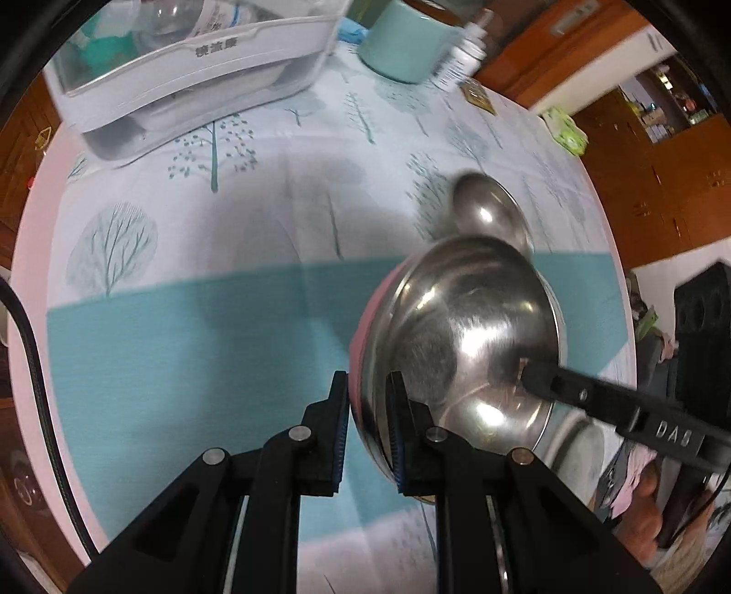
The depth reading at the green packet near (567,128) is 18.1 inches.
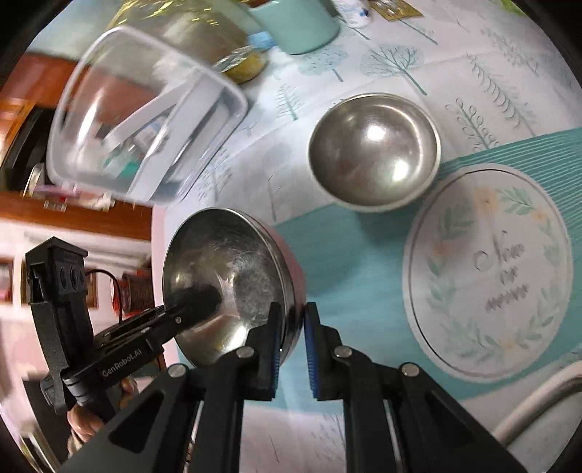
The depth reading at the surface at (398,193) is 5.8 inches.
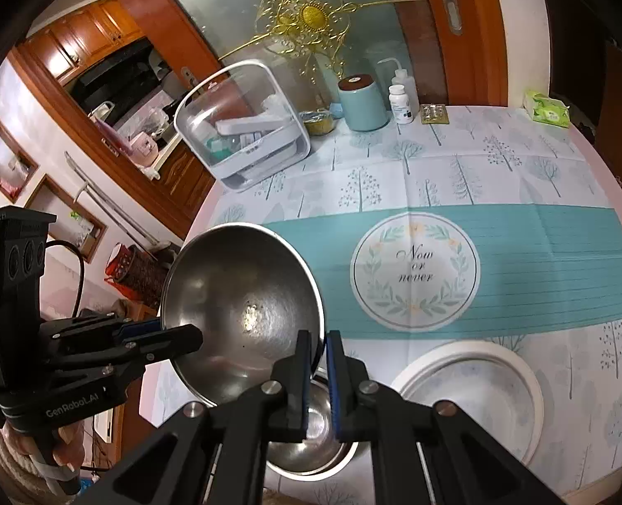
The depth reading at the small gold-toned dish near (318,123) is 24.5 inches.
